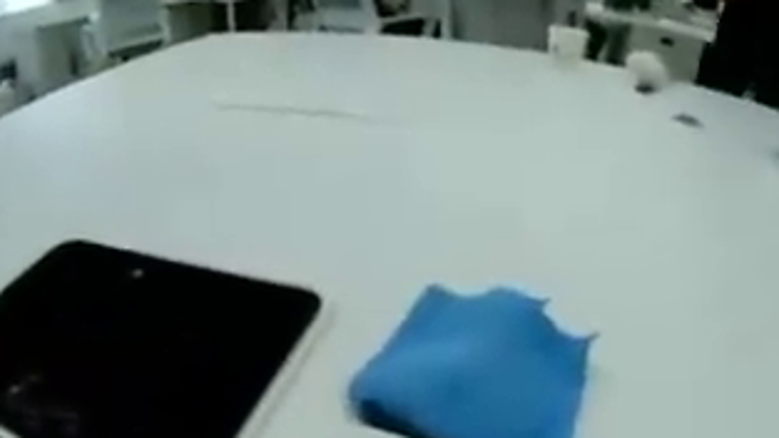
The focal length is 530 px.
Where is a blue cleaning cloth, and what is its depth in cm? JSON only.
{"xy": [479, 379], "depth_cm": 23.0}
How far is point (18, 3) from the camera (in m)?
3.516
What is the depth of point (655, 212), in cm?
41.8
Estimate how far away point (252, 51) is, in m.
0.983
